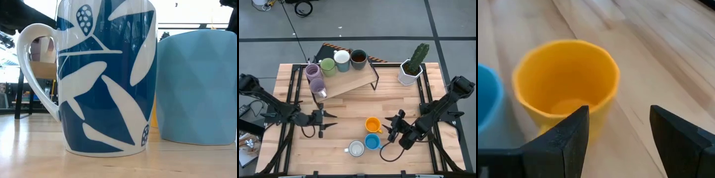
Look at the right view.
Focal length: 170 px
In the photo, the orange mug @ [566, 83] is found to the left of the gripper.
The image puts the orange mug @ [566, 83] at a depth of 8.4in.
